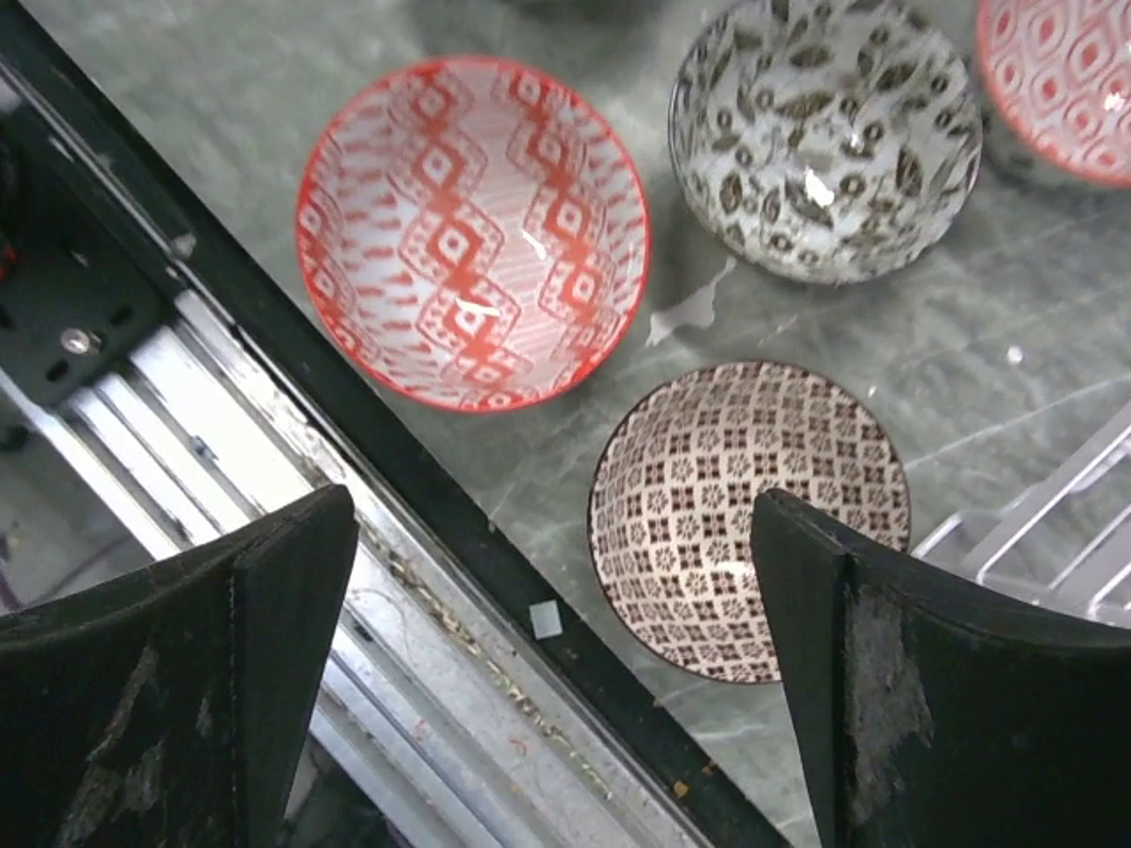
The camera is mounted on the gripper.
Is the red bowl located at (x=472, y=230)'s width under 0.25 meters? Write 1 for yes and 0 for no.
=> 1
distance the red bowl located at (x=472, y=230) and the brown-patterned bowl located at (x=725, y=433)
Answer in m. Tell me briefly.
=> Around 0.133 meters.
